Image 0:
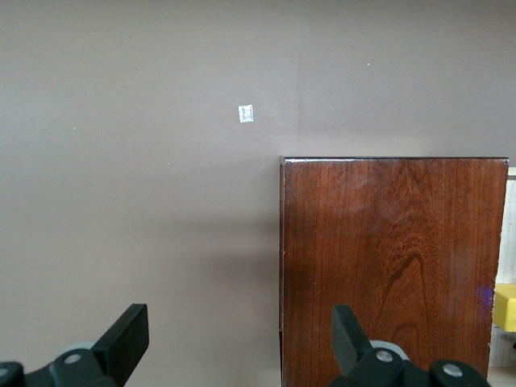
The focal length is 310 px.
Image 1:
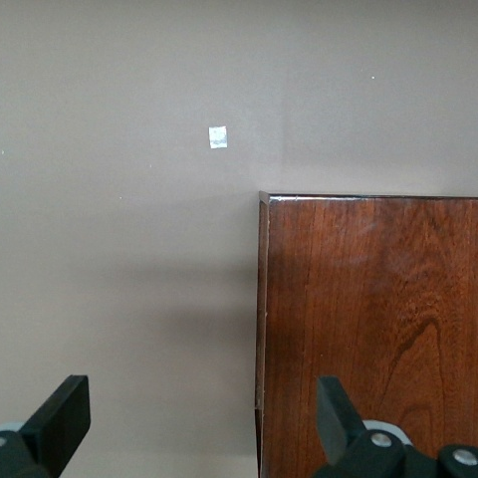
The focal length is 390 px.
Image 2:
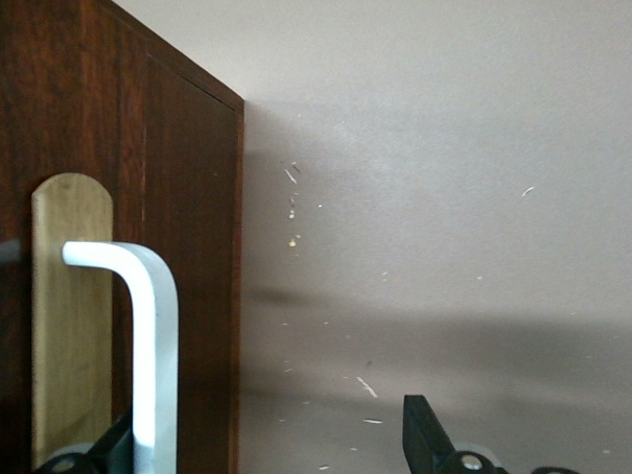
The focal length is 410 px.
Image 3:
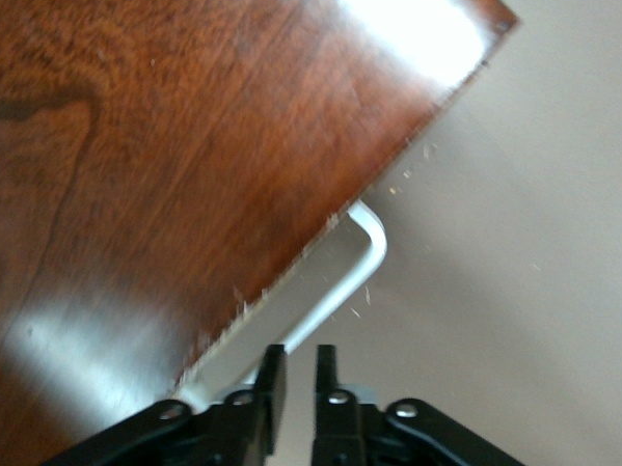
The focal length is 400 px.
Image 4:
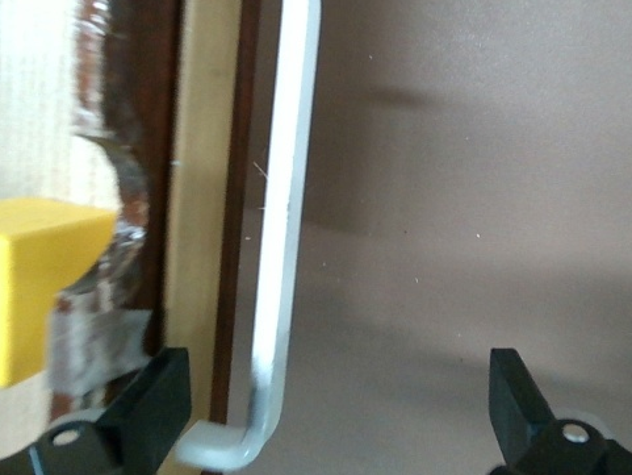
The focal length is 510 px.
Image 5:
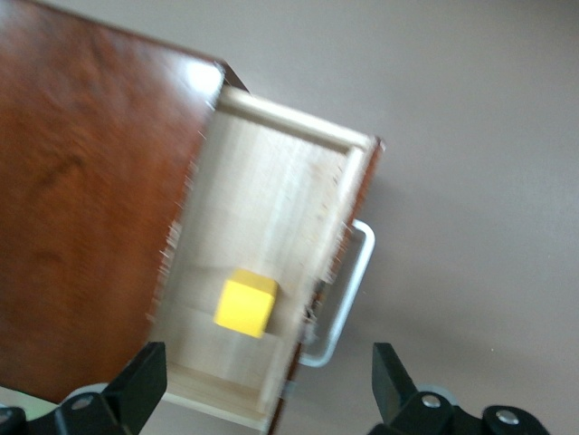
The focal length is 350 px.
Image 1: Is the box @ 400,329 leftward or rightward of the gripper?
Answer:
right
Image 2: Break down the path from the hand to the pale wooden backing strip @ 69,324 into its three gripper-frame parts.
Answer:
left by 67 mm, up by 43 mm, back by 32 mm
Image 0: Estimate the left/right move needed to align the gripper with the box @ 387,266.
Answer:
right by 161 mm
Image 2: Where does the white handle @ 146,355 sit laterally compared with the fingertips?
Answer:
left by 38 mm
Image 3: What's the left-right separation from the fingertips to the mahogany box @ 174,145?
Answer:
left by 45 mm
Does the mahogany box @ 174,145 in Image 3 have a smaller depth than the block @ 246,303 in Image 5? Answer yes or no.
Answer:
yes
